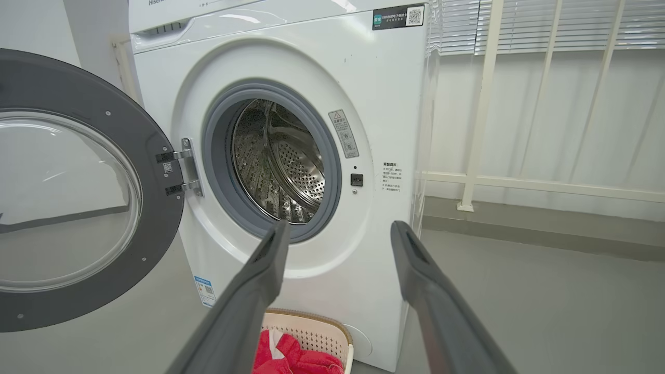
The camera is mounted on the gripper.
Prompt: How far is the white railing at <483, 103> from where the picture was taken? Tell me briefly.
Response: Roughly 95.9 cm from the viewpoint.

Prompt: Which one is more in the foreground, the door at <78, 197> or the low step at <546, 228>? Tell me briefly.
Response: Should be the door.

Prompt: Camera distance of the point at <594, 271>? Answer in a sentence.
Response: The camera is 83.1 cm from the point at <594, 271>.

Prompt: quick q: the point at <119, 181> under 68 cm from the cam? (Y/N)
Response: Y

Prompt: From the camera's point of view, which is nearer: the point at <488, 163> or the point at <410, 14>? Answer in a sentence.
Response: The point at <410, 14> is closer.

